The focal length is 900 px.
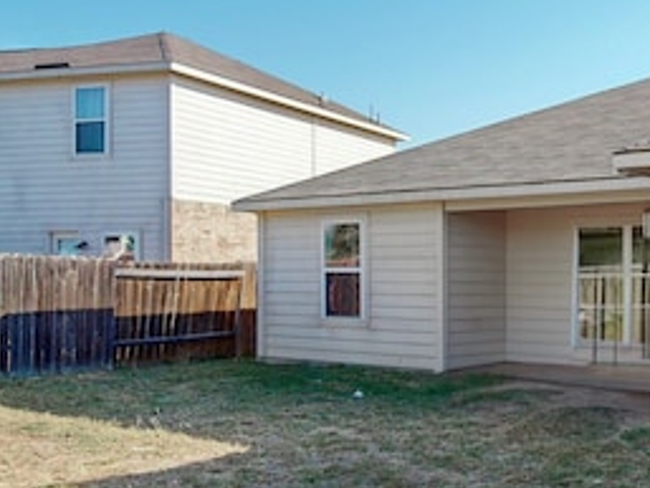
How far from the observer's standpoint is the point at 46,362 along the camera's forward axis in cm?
1314

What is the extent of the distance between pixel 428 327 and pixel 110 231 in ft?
27.6

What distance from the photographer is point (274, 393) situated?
11.5 meters

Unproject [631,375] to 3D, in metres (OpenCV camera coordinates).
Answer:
(4.20, 1.82, 12.23)

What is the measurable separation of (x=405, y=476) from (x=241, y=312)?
9934 millimetres

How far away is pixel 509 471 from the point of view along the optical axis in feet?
22.8

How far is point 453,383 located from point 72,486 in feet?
21.4

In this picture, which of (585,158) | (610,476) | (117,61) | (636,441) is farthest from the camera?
(117,61)

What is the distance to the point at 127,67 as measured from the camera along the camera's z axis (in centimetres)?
1837

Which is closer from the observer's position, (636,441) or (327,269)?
(636,441)

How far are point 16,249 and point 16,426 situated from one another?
11.0 metres

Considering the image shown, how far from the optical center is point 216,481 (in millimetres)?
6568

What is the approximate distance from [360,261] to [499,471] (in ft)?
22.8

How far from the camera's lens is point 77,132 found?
19.1 meters

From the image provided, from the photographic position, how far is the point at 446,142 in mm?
14909

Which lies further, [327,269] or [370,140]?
[370,140]

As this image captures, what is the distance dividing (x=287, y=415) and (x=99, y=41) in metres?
14.3

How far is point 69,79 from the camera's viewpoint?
62.8ft

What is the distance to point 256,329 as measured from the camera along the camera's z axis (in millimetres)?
15789

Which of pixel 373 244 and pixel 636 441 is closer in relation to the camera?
pixel 636 441

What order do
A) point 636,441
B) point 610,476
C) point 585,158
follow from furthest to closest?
point 585,158
point 636,441
point 610,476

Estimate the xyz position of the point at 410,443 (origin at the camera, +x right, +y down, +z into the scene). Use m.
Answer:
(0.79, 1.85, 8.13)

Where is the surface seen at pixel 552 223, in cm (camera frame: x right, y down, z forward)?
(341, -27, 1359)
